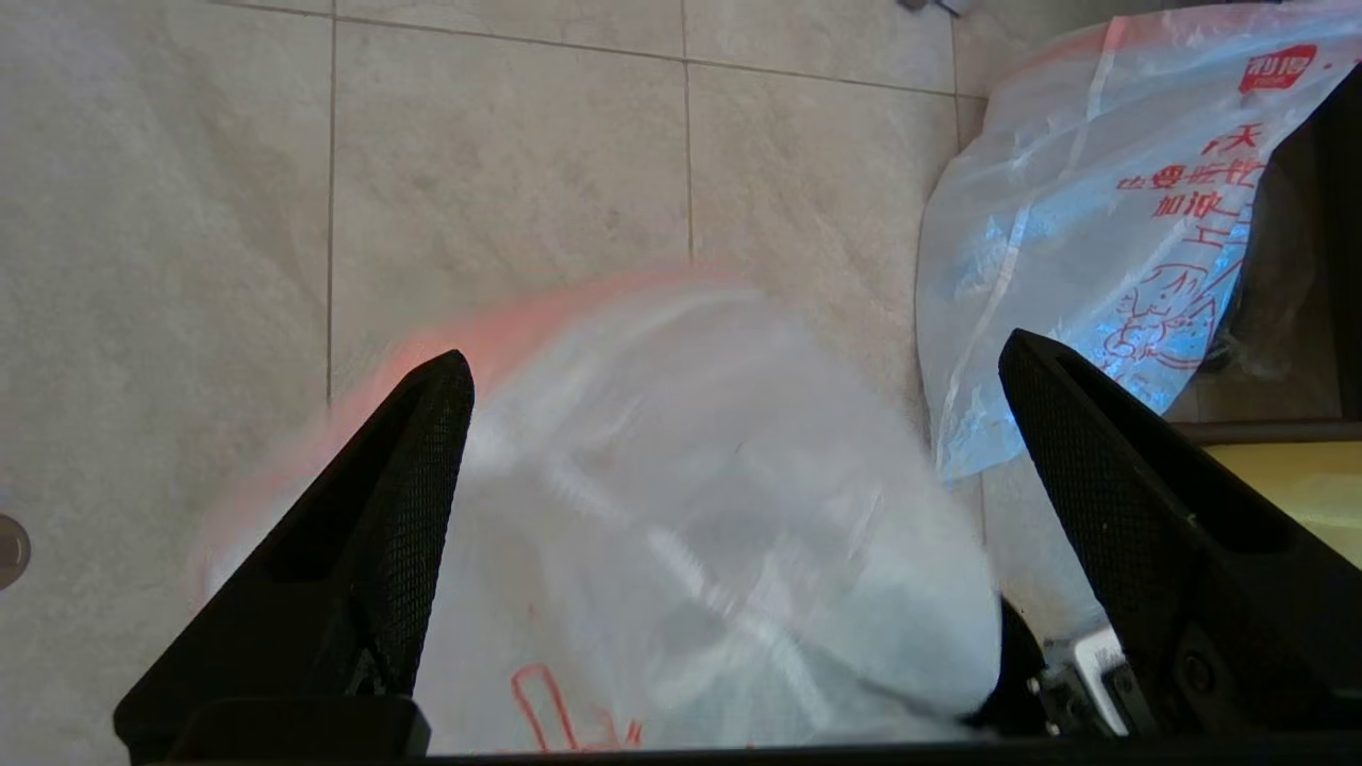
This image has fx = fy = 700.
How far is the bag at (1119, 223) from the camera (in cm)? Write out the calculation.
True span ≈ 26.0 cm
Edge pixels: (970, 145), (1234, 283)
Apparent span = sqrt((1234 - 970)^2 + (283 - 145)^2) = 298 px
Distance = focal length * true span / apparent span = 700 * 26.0 / 298 = 61.1 cm
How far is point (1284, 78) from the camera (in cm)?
48.6
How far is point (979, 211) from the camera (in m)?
0.656
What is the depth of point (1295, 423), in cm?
62.1
